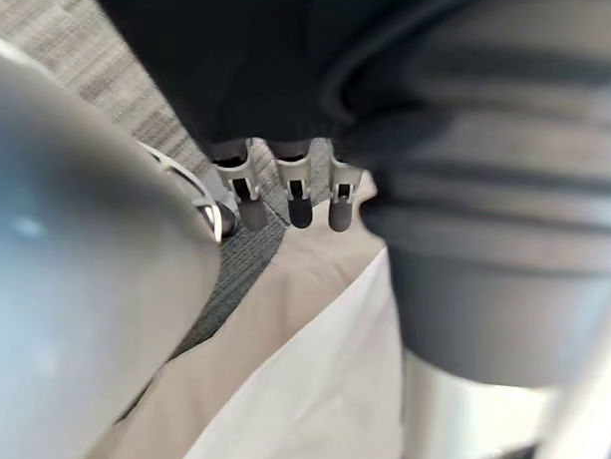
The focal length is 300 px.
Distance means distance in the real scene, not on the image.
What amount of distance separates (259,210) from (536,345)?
0.433 feet

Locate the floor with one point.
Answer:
(94, 54)

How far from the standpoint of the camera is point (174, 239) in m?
0.11

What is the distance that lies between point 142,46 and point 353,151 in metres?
0.05

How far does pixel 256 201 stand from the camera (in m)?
0.16

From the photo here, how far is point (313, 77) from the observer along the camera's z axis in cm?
6.6

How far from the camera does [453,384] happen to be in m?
0.07

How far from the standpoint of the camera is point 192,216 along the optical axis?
5.24 inches

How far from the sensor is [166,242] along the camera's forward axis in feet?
0.36

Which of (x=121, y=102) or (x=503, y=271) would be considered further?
(x=121, y=102)

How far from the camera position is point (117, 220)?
9.5 centimetres

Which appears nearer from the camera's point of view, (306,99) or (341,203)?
(306,99)

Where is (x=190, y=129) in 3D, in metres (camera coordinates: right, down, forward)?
(-0.034, -0.030, 0.093)

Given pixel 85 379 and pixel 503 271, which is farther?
pixel 85 379

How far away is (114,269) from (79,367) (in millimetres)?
29

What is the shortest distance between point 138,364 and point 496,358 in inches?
4.42

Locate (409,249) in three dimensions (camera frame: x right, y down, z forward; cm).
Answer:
(2.3, 0.5, 6.7)

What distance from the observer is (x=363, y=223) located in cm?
7.4
